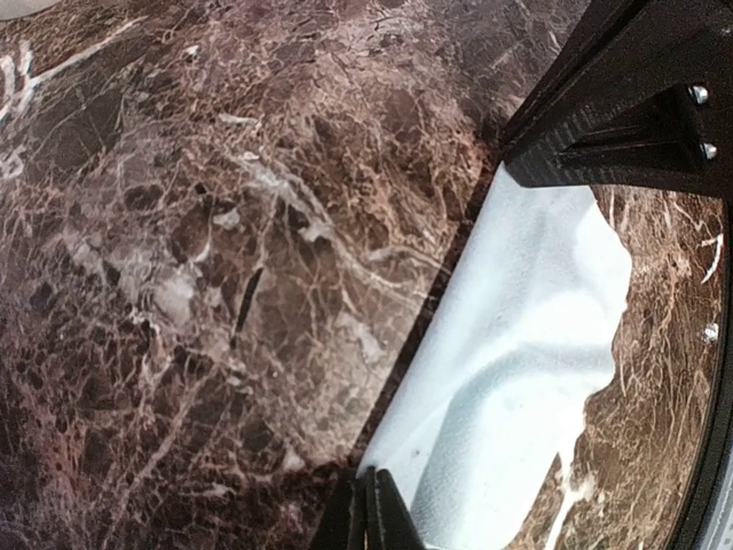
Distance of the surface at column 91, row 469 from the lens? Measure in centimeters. 7.8
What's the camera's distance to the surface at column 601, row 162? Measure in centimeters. 10.2
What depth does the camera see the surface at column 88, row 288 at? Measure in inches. 3.4
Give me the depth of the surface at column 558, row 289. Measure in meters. 0.120
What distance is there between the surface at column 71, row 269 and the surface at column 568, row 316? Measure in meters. 0.152
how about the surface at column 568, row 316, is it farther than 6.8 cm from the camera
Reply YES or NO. YES.
